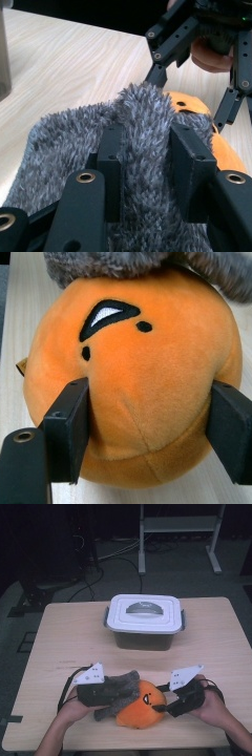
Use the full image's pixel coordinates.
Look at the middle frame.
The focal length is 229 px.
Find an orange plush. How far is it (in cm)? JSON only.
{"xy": [138, 357], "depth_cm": 8.0}
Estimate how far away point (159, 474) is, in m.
0.084
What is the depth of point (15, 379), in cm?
19.8
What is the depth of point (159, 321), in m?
0.086
